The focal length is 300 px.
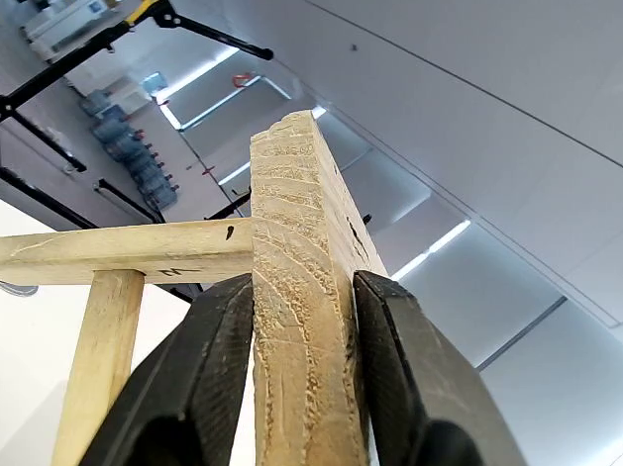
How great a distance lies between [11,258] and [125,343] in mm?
75

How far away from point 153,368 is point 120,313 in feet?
0.32

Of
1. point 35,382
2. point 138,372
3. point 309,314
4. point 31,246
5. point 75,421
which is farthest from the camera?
point 35,382

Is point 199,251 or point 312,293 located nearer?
point 312,293

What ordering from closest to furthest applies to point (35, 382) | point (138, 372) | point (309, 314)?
point (138, 372), point (309, 314), point (35, 382)

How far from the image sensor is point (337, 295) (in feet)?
0.26

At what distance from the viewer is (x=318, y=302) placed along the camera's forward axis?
0.263 ft

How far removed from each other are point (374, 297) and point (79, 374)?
13.4 centimetres

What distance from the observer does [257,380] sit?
0.07 metres

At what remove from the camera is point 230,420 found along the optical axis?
0.07m

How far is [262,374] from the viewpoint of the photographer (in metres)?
0.07

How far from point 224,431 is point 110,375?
0.302 feet

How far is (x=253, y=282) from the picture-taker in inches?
3.53

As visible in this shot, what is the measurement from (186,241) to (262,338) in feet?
0.23

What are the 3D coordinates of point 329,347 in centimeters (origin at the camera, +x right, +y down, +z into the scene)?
(0.4, 2.9, 7.3)

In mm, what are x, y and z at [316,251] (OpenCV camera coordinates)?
(1, 6, 89)

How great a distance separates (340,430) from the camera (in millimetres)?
64

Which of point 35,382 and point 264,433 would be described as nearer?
point 264,433

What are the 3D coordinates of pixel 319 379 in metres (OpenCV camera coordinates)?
(0.002, 0.035, 0.070)

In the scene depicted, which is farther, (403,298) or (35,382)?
(35,382)

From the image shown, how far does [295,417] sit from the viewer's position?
2.66 inches

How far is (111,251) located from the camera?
0.14m
